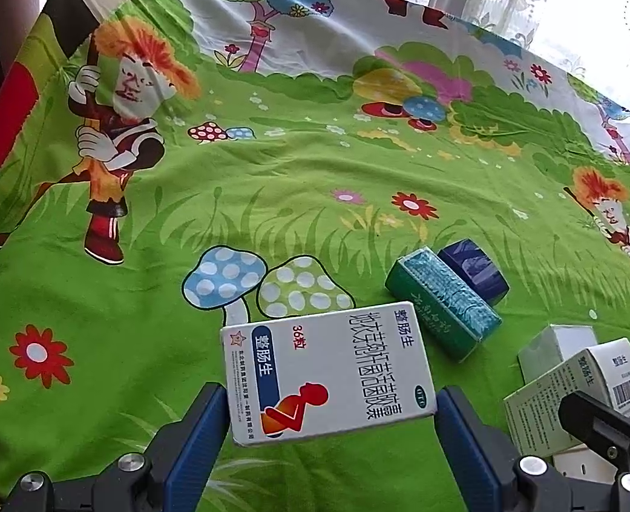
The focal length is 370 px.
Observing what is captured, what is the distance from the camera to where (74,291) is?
0.173 m

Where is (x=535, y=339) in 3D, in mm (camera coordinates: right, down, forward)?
(139, 51, 202)

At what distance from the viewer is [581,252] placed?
0.322 m

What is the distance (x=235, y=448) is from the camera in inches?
6.02

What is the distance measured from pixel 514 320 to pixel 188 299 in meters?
0.220

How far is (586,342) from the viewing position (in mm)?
185

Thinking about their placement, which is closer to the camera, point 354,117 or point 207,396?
point 207,396

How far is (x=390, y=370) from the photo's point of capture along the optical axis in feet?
0.372

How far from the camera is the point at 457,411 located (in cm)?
9.4

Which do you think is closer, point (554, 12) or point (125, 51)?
point (125, 51)

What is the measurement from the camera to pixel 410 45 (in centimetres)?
45.5

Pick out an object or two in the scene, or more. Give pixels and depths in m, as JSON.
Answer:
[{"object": "plain white box", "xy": [558, 347], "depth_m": 0.180}, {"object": "teal box", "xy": [443, 311], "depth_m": 0.203}, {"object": "navy box", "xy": [477, 272], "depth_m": 0.231}, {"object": "cartoon cloth", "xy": [108, 368], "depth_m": 0.157}, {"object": "barcode box", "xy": [547, 408], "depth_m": 0.149}, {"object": "flat white box", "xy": [328, 377], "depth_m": 0.112}]

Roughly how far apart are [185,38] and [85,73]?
0.151 m

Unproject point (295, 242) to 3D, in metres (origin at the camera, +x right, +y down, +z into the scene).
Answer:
(-0.013, -0.009, 0.248)

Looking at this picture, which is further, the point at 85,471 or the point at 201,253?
the point at 201,253

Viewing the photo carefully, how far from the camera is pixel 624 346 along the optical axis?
0.126 meters

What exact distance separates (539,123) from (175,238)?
515mm

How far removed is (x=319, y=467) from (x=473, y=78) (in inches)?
20.54
